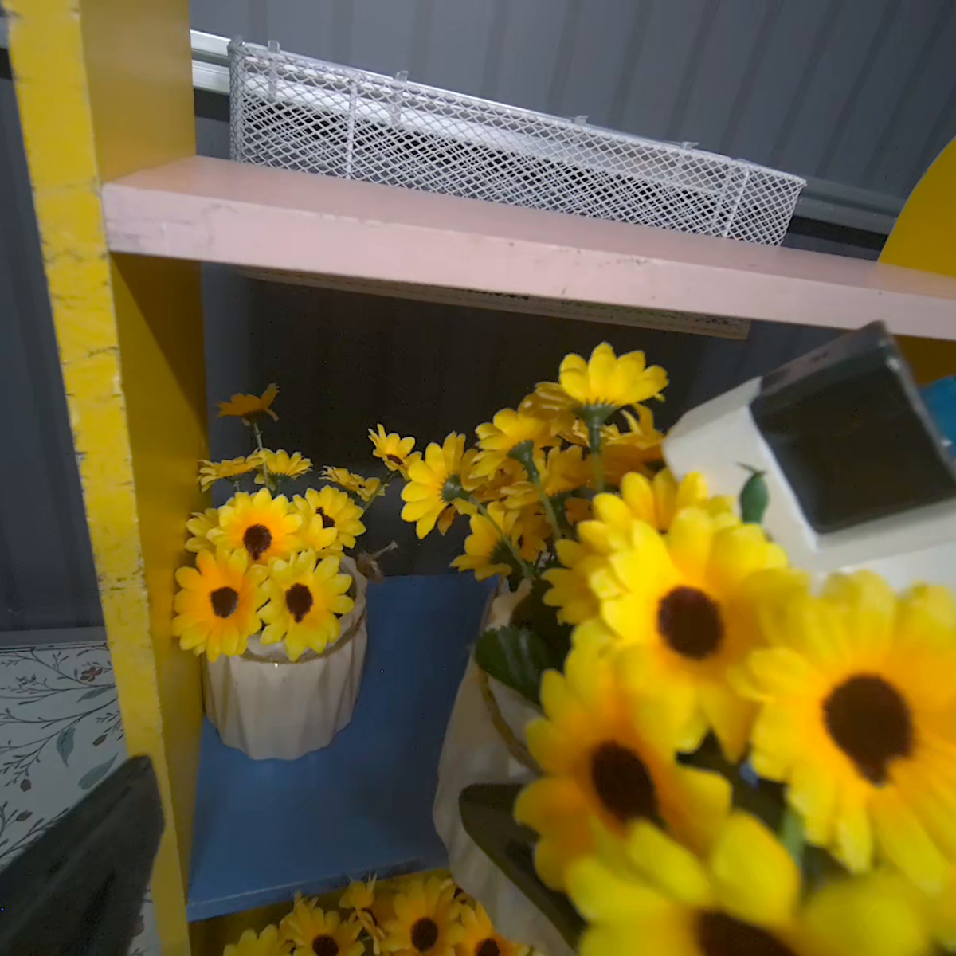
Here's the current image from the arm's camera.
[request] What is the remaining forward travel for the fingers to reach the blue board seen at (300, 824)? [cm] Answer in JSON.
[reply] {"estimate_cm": 10.2}
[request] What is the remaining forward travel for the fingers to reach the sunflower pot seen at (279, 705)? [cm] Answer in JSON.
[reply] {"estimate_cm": 13.0}
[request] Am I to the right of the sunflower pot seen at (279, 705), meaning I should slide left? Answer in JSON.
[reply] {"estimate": true}
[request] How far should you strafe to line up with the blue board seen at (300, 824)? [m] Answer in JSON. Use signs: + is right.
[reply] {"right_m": -0.059}
